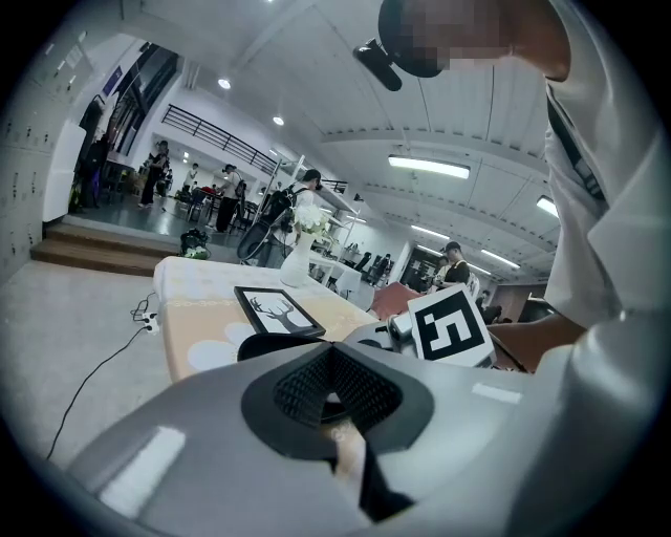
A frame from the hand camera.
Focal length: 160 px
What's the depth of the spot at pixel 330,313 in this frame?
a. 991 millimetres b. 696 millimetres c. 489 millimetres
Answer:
c. 489 millimetres
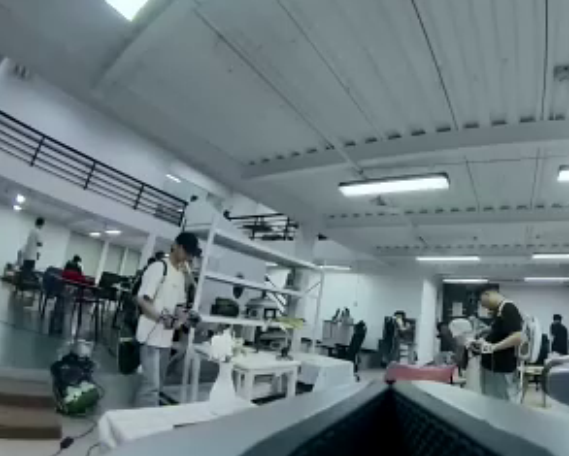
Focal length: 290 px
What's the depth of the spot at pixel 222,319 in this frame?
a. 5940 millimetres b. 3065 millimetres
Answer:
b. 3065 millimetres
